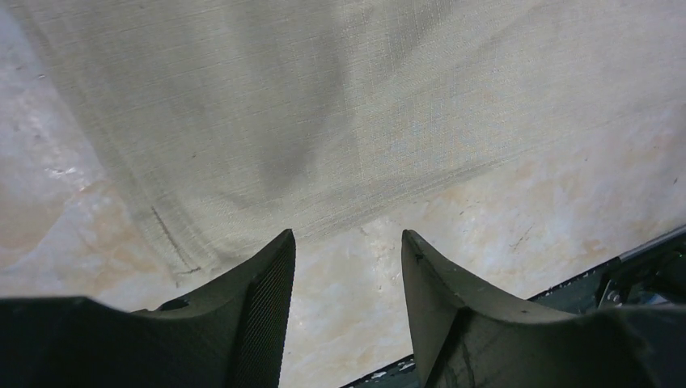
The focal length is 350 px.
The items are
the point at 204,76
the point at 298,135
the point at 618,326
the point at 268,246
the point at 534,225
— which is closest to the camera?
the point at 618,326

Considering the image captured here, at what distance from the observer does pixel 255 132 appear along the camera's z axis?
0.17m

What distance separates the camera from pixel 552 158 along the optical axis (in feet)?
0.85

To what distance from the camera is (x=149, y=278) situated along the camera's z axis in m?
0.18

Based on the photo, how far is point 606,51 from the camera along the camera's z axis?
22.5 centimetres

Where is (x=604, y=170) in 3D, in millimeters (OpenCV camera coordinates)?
(217, -20, 293)

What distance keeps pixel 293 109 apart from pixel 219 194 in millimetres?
57

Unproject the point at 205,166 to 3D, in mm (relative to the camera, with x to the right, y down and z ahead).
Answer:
(-68, -13, 166)

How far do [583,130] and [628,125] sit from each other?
0.05m

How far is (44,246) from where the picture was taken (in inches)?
6.16

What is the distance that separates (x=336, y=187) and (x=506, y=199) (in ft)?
0.47

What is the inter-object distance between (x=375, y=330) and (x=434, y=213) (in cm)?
11.4

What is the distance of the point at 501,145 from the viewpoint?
0.764 feet

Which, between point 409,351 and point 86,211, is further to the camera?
point 409,351

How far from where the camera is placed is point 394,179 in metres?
0.21

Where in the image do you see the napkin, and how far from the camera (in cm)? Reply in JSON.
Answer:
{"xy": [267, 105], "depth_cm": 16.3}

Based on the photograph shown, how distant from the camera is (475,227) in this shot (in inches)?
10.48

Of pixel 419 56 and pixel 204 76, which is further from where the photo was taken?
pixel 419 56
